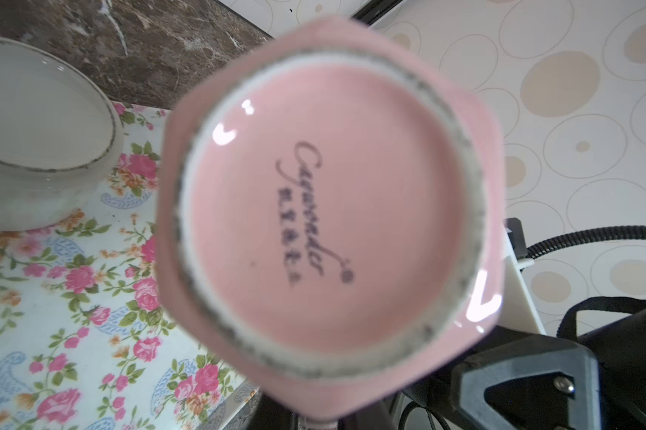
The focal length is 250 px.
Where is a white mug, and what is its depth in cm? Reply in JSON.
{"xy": [21, 139], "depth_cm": 12.6}
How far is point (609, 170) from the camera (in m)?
0.427
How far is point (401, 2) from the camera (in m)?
0.565
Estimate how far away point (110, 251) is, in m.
0.207
